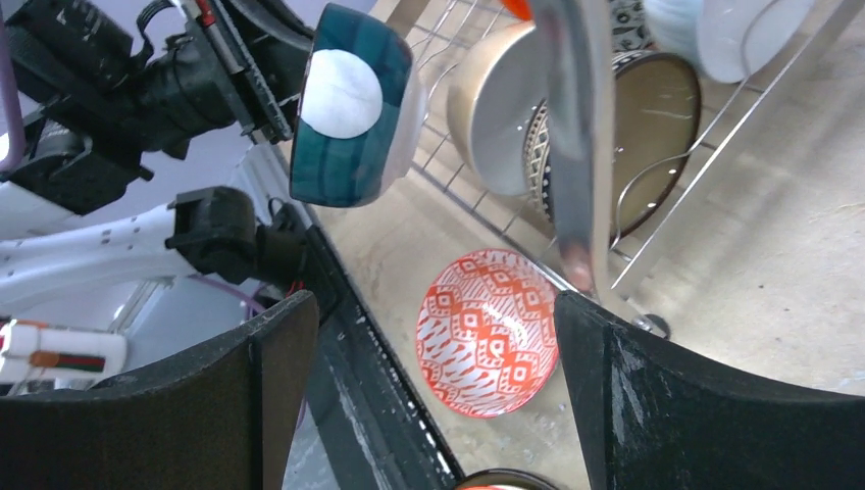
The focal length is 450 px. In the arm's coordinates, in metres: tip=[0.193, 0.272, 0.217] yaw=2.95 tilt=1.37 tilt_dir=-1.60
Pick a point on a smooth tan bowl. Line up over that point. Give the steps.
Smooth tan bowl: pixel (497, 89)
Spot straight below the gripper: (625, 371)
Offset right in the image ≈ -0.007 m
Offset up in the image ≈ 0.144 m
Image right, in the arm's axes = (cos(yaw), sin(yaw)) = (cos(2.95), sin(2.95)) = (-0.982, 0.190)
Image up, in the arm's axes = (-sin(yaw), cos(yaw)) = (-0.190, -0.982)
Move = offset right × image right + offset up × image up = -0.007 × (-0.982, 0.190) + 0.144 × (-0.190, -0.982) = (-0.020, -0.143) m
New position = tip + move = (0.193, 0.272) + (-0.020, -0.143) = (0.173, 0.129) m
Length of the move = √((-0.020)² + (-0.143)²) = 0.144 m
Already lined up (within 0.02 m)? 0.144 ≥ 0.02, so no
